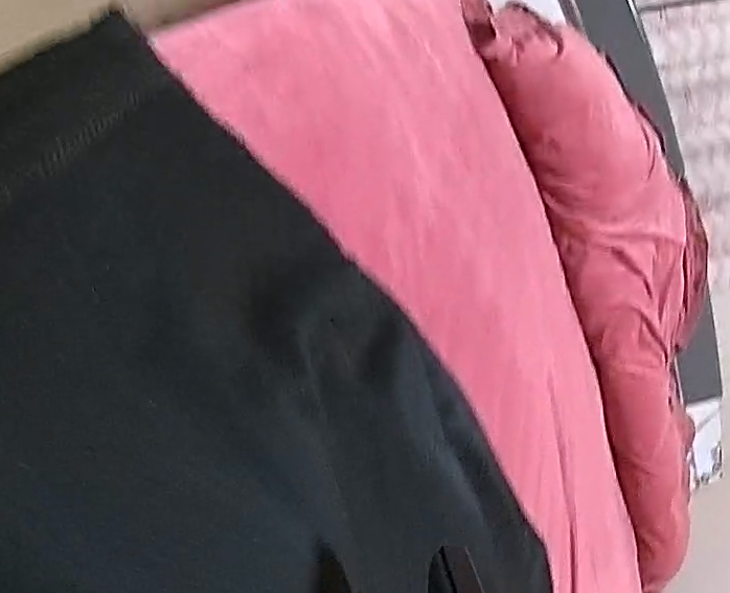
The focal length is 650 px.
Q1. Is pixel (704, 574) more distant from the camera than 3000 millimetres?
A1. nope

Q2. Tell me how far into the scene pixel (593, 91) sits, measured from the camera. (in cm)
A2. 108.8 centimetres

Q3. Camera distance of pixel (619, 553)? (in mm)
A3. 1055 millimetres

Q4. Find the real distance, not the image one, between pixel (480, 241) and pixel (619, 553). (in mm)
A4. 827 millimetres

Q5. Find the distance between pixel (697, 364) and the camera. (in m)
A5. 2.160 metres

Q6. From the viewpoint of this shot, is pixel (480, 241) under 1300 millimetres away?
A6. yep

